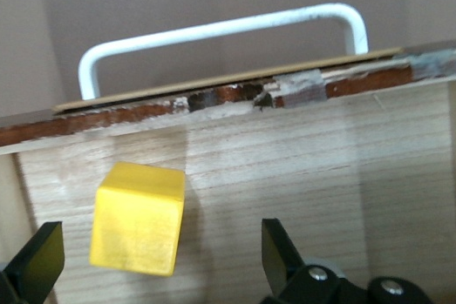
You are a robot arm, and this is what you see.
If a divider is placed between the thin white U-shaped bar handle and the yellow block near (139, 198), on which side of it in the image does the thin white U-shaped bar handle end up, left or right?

Right.

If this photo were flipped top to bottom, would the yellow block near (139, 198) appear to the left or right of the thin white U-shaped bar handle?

Left.

